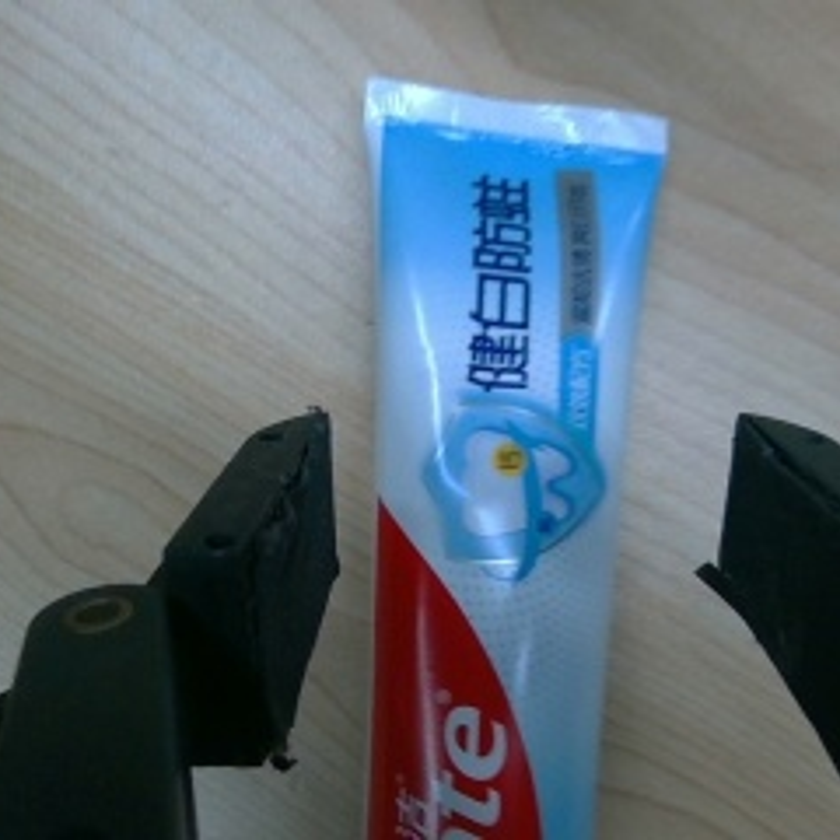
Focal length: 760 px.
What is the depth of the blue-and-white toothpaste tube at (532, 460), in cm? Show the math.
Real size ≈ 4.2 cm
Edge pixels: (379, 460), (621, 460)
Size in pixels = 621 - 379 = 242 px
Depth = focal length * real size / size in pixels = 760 * 4.2 / 242 = 13.2 cm
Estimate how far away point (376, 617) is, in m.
0.13
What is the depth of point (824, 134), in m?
0.16
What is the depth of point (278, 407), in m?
0.15
